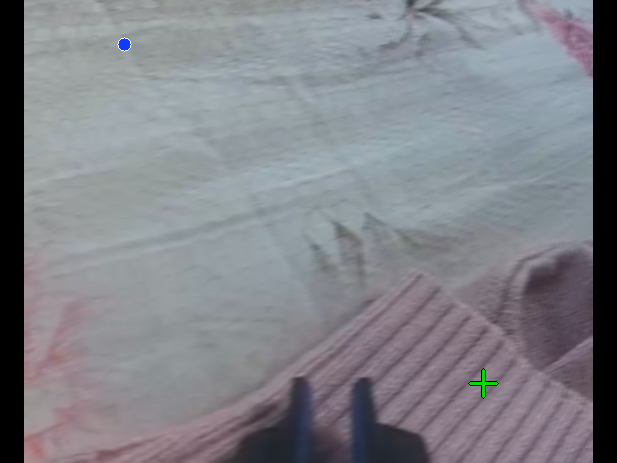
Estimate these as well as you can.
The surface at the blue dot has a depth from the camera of seventeen centimetres.
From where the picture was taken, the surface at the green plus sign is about fourteen centimetres away.
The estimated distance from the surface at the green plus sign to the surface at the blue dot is eighteen centimetres.
